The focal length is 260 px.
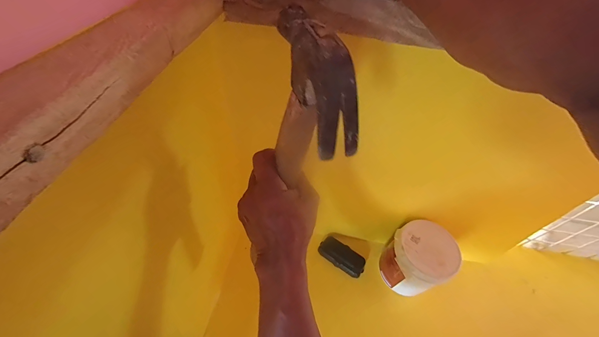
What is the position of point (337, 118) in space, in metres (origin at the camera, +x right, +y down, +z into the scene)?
(0.024, -0.032, 0.170)

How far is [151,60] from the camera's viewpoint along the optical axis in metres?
0.183

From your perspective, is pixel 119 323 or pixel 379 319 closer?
pixel 119 323

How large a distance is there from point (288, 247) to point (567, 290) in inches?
29.37

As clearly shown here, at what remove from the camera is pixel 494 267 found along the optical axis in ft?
2.040

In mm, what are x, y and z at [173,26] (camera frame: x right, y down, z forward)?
(-96, -109, 202)

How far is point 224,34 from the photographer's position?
0.341 metres

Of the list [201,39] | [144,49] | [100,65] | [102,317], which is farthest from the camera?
[201,39]

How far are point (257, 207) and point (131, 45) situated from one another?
0.542ft

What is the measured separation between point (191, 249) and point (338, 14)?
0.368m

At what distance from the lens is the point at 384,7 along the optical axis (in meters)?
0.256

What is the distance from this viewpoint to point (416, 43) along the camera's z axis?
10.59 inches

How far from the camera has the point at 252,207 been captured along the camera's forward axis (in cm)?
26.9

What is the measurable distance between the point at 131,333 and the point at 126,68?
27.6cm

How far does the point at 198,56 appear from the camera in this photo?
0.334 metres

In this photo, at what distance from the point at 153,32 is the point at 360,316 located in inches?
23.69

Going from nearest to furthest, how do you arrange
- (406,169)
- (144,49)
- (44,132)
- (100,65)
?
(44,132) → (100,65) → (144,49) → (406,169)

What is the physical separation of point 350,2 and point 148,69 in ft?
0.647

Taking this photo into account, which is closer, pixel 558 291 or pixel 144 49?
pixel 144 49

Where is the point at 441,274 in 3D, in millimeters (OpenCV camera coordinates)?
(251, 187, 464)

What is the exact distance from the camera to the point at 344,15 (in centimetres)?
26.8

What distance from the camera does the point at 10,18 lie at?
0.362 metres

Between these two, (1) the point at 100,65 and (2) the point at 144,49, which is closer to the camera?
(1) the point at 100,65
